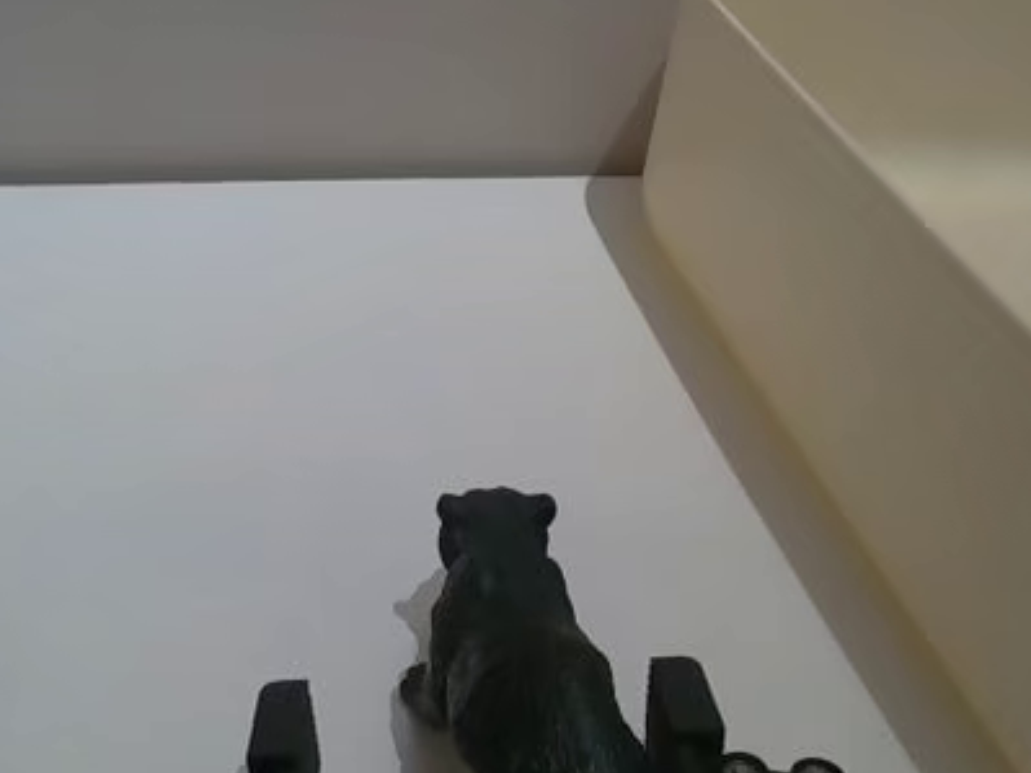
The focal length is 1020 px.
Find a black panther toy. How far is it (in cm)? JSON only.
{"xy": [518, 683], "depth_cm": 15.8}
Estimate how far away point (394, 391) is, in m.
0.26
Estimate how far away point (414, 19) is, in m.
0.30
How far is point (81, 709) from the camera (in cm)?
18.4
